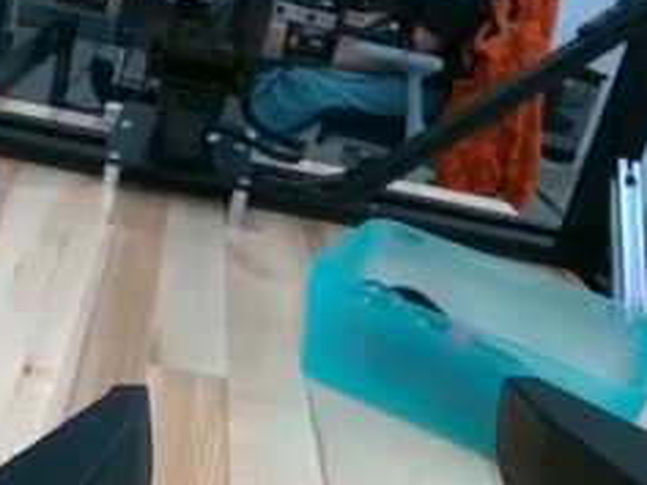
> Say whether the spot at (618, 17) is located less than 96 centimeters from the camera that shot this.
Yes
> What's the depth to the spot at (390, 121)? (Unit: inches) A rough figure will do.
103 inches
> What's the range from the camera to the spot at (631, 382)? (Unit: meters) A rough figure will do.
0.47 meters
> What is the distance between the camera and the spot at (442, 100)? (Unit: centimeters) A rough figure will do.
249 centimeters
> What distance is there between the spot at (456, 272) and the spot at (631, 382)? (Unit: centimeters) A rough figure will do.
15 centimeters
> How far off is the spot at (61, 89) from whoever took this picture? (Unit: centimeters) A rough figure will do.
282 centimeters
